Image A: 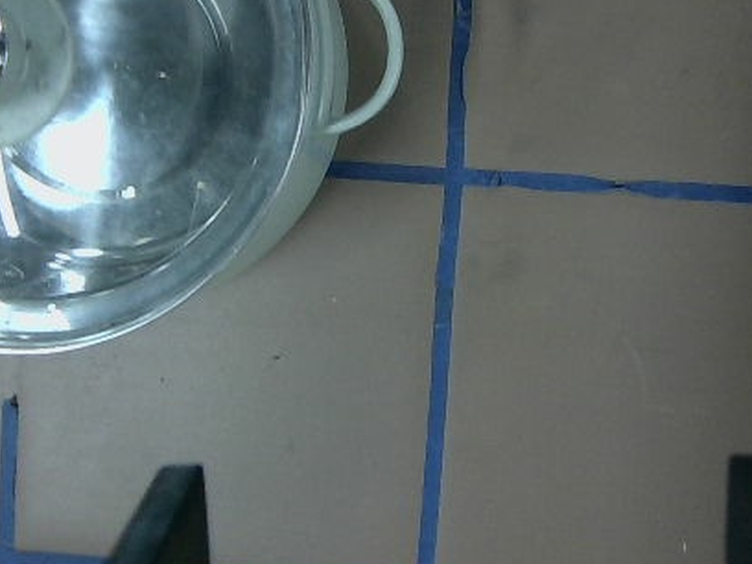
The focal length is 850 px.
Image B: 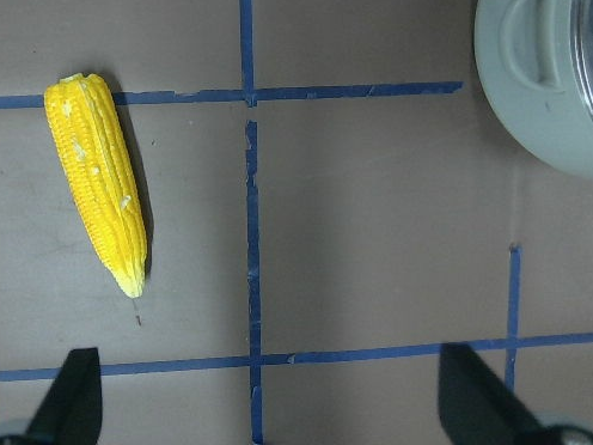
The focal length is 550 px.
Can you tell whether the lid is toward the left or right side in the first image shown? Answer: Left.
